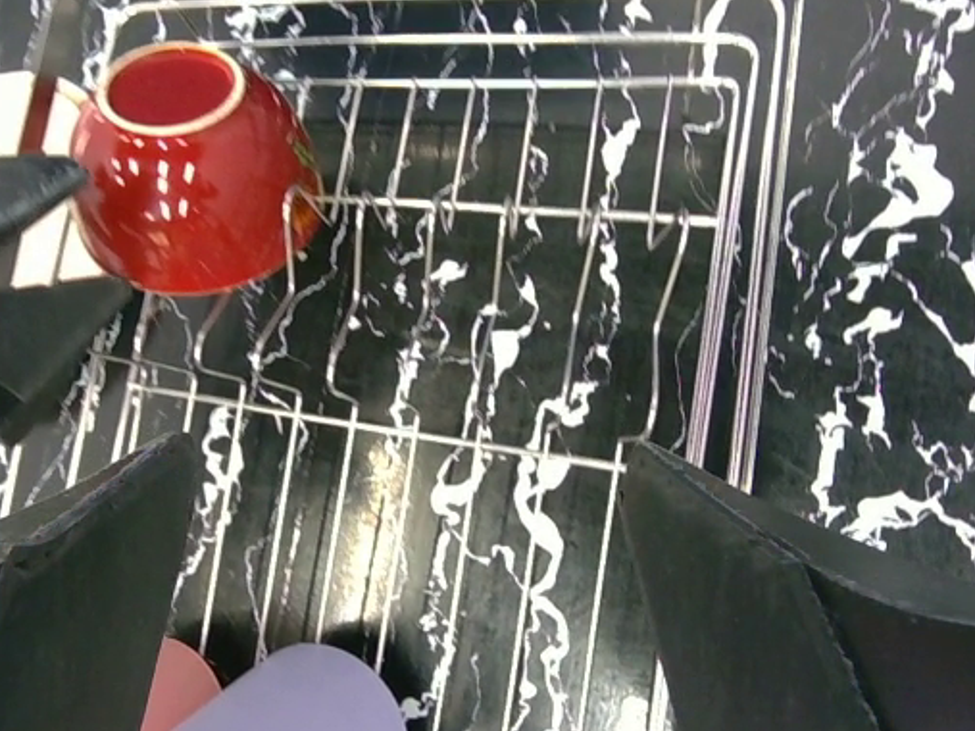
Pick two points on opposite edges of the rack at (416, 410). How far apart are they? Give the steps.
Real size: about 32.0 cm
Edge pixels: (149, 298), (761, 365)
Size in pixels = sqrt((761 - 149)^2 + (365 - 298)^2) = 616 px
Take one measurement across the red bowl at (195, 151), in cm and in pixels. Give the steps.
Real size: about 10.5 cm
Edge pixels: (196, 43), (196, 293)
Size in pixels = 293 - 43 = 250 px
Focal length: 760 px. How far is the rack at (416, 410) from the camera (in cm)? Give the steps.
Depth = focal length * real size / size in pixels = 760 * 32.0 / 616 = 39.5 cm
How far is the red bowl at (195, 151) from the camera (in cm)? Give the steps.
Depth = focal length * real size / size in pixels = 760 * 10.5 / 250 = 31.9 cm
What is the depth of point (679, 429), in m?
0.332
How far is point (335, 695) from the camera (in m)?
0.298
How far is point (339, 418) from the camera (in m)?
0.383
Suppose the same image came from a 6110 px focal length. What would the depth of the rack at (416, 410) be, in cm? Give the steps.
Depth = focal length * real size / size in pixels = 6110 * 32.0 / 616 = 317.4 cm
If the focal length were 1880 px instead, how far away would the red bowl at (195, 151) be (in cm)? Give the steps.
Depth = focal length * real size / size in pixels = 1880 * 10.5 / 250 = 79.0 cm
